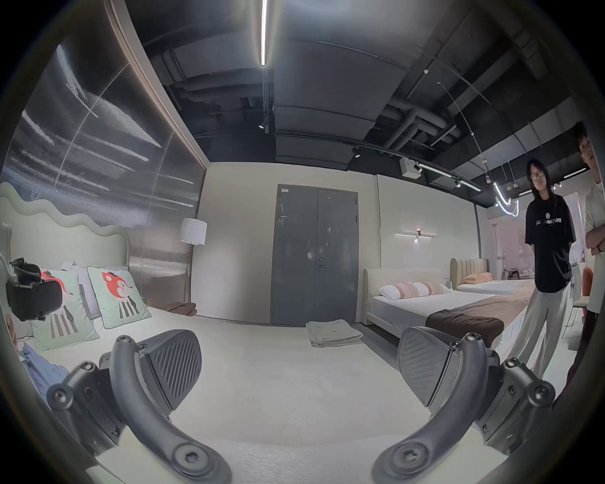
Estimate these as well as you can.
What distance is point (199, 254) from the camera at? 264cm
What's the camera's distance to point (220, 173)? 288cm
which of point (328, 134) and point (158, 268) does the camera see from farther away Point (328, 134)
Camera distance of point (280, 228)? 287cm
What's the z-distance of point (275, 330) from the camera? 110cm
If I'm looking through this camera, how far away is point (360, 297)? 287cm
